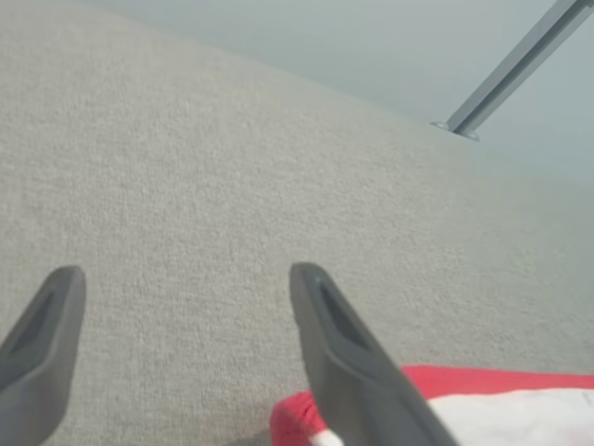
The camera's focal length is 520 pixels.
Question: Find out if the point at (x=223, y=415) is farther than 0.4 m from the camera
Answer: no

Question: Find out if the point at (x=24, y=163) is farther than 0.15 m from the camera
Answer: yes

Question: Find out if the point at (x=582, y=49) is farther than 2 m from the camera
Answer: no

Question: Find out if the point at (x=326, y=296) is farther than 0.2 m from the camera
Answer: no

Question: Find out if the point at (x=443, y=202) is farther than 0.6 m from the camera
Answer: no

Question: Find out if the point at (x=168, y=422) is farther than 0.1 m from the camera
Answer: yes

